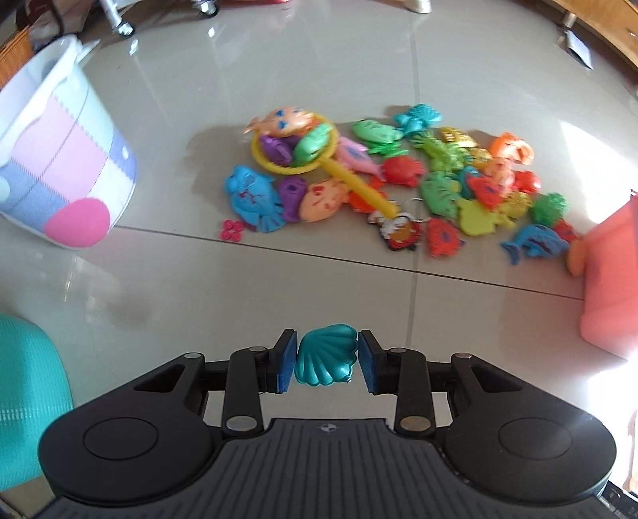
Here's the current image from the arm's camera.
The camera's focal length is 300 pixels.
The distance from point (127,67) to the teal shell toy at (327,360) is 58.2 cm.
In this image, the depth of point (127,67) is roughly 35.0 cm.
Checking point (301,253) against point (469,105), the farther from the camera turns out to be point (469,105).
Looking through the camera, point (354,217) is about 27.3 cm away.
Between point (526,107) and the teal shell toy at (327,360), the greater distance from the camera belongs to point (526,107).
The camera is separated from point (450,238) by 26.1 cm.
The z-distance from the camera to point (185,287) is 25.1 cm.
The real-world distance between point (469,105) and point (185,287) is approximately 41.3 cm.
